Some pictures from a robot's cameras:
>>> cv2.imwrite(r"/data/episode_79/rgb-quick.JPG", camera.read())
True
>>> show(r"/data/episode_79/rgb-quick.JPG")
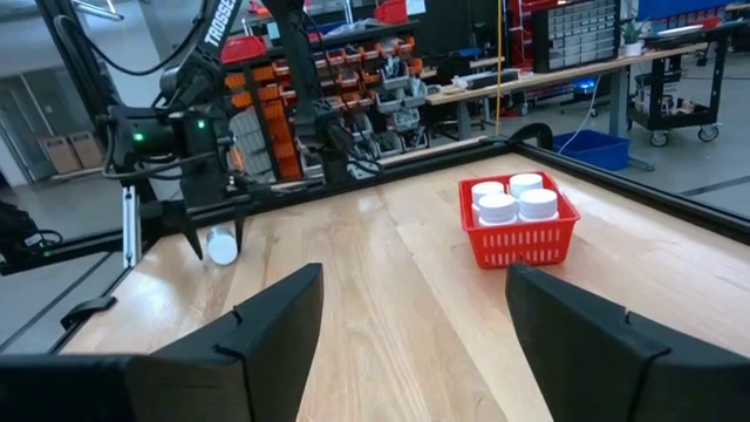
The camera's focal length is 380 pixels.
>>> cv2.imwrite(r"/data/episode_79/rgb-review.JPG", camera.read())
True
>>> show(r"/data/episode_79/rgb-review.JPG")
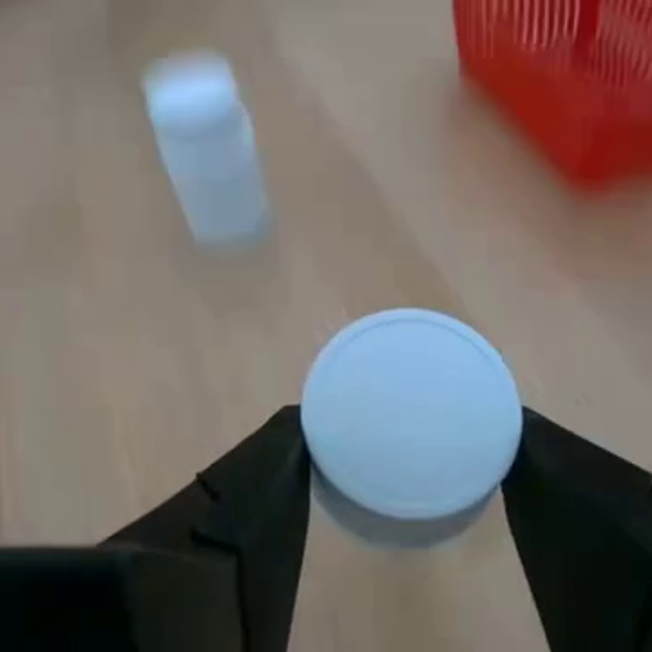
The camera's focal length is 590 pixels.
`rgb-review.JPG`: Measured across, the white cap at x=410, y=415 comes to four centimetres.
